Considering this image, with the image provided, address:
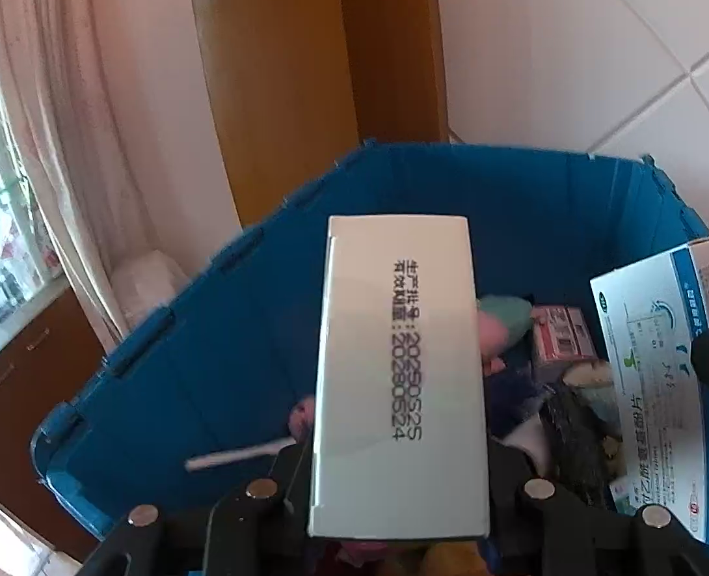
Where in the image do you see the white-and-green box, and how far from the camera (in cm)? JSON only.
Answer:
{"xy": [401, 379], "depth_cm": 8.0}

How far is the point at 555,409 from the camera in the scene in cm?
26.1

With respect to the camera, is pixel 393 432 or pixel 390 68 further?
pixel 390 68

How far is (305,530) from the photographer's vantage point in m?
0.069

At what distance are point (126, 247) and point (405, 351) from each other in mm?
1299

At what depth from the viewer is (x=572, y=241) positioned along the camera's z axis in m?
0.524

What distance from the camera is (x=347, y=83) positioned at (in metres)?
0.552

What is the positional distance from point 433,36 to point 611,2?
31.4 centimetres

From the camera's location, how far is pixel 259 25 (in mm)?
545

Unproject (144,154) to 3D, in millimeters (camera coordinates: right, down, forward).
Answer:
(-651, -411, 1059)

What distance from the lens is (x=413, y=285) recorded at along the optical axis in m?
0.090

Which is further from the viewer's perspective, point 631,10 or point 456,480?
point 631,10

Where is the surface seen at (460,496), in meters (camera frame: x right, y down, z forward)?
(0.020, 0.040, 0.068)

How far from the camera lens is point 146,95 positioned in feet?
3.081

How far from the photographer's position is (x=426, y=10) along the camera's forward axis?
1.549 ft

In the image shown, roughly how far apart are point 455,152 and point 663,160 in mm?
391

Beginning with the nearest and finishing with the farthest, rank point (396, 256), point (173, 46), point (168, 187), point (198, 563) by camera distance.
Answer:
1. point (198, 563)
2. point (396, 256)
3. point (173, 46)
4. point (168, 187)

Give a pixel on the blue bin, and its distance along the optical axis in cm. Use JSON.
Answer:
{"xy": [216, 366], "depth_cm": 29.0}

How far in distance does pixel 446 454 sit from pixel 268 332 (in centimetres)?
29.3
